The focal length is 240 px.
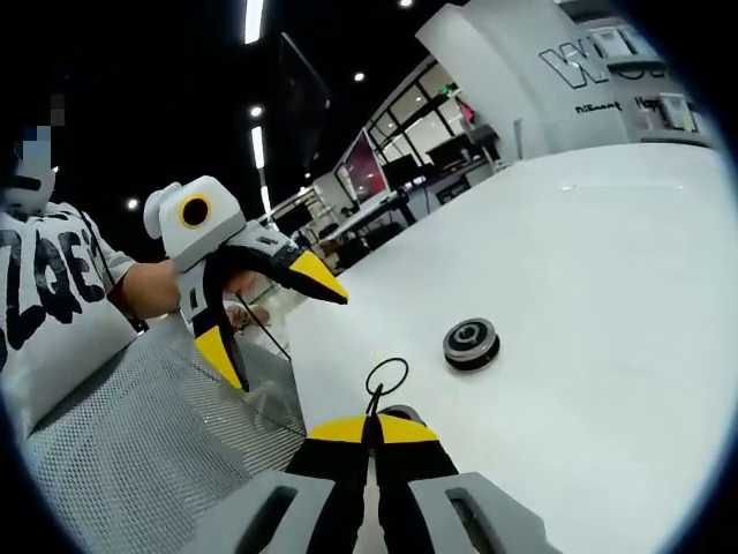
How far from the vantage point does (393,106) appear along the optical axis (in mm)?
3073

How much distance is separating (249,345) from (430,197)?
1960 mm

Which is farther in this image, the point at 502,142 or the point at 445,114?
the point at 445,114

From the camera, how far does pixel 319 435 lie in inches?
3.08

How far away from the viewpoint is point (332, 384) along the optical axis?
0.789ft

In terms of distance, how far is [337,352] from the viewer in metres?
0.296

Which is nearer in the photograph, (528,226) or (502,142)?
(528,226)

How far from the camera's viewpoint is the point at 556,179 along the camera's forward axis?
0.408 metres

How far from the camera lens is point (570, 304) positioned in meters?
0.148

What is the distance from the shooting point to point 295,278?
167 mm

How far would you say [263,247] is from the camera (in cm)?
18.0

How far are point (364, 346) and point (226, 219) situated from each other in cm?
19.7

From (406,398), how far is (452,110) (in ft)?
11.698

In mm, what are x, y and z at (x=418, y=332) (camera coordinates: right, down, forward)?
(48, 40, 243)

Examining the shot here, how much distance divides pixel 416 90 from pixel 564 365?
12.783 ft

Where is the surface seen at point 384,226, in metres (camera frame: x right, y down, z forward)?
(0.138, -0.702, 2.481)

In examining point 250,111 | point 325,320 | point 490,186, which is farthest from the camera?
point 250,111
